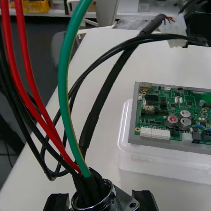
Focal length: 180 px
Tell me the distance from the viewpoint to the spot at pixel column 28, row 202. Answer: 15.0 inches
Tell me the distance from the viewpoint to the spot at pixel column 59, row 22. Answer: 113.9 inches
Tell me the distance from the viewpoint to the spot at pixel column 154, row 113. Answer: 14.0 inches
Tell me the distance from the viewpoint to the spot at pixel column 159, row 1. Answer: 101.1 inches
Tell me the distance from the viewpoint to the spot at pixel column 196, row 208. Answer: 14.2 inches
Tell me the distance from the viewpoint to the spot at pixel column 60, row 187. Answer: 16.0 inches
